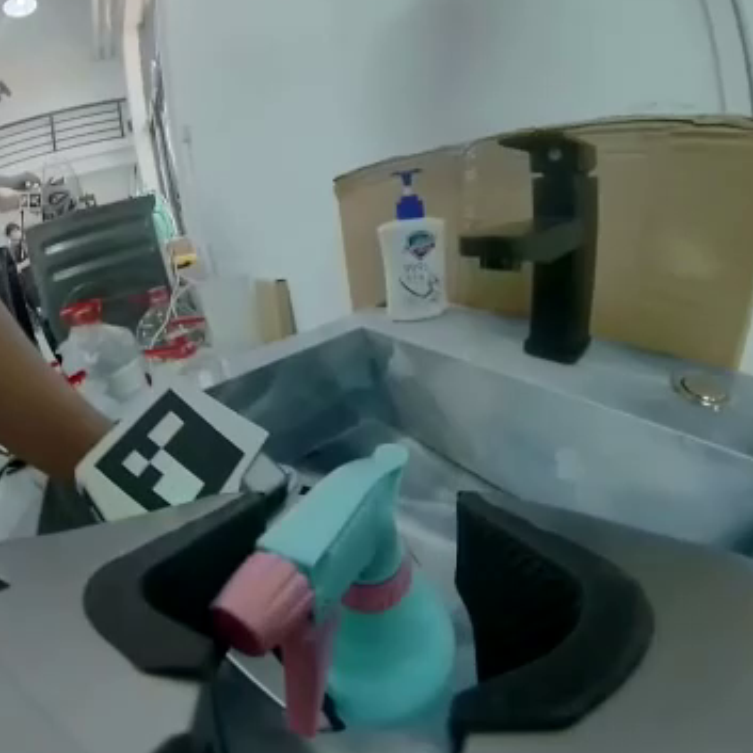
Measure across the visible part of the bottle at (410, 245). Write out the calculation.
Physical span ~ 7.4 cm
Opposite edges: (380, 245), (444, 245)
Apparent span = 444 - 380 = 64 px
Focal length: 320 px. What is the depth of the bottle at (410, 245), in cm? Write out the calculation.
Distance = focal length * physical span / apparent span = 320 * 7.4 / 64 = 37.0 cm
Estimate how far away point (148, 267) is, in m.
1.063
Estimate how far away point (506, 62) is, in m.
0.281
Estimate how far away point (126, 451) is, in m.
0.121
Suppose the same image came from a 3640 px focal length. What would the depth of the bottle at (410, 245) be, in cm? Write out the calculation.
Distance = focal length * physical span / apparent span = 3640 * 7.4 / 64 = 420.9 cm
